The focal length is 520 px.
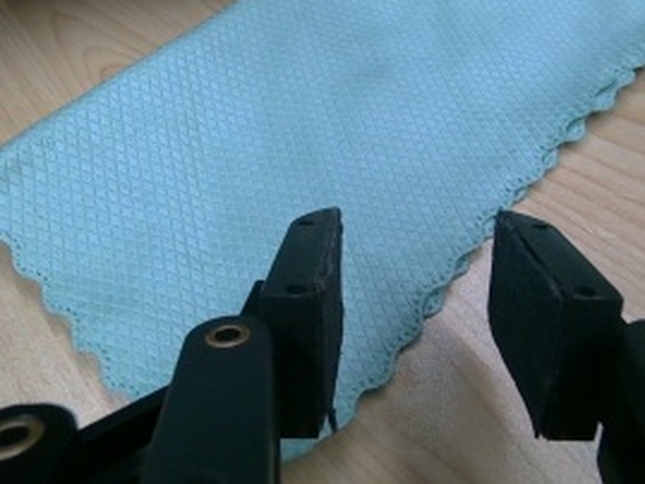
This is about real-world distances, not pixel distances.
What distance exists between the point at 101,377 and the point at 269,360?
0.231ft

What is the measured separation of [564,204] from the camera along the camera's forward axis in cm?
13.5

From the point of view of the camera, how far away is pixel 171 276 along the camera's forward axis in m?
0.140

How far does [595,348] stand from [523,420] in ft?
0.159

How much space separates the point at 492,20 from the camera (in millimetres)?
175

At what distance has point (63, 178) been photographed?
0.158m

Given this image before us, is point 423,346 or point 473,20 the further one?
point 473,20

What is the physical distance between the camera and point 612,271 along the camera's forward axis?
0.123m

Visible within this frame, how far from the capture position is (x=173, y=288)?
131 mm

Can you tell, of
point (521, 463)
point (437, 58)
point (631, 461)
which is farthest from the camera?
point (437, 58)

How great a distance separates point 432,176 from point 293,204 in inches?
1.58

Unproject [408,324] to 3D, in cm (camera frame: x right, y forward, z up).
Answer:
(2.1, 12.2, -2.0)

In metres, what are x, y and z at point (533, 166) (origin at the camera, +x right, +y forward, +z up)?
(0.060, 0.143, 0.021)

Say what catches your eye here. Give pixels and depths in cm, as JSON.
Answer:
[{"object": "cloth", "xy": [348, 104], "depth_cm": 16.4}]

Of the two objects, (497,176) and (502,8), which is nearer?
(497,176)

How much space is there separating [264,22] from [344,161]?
0.068m

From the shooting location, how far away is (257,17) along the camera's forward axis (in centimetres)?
18.7

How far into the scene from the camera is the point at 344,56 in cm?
17.6
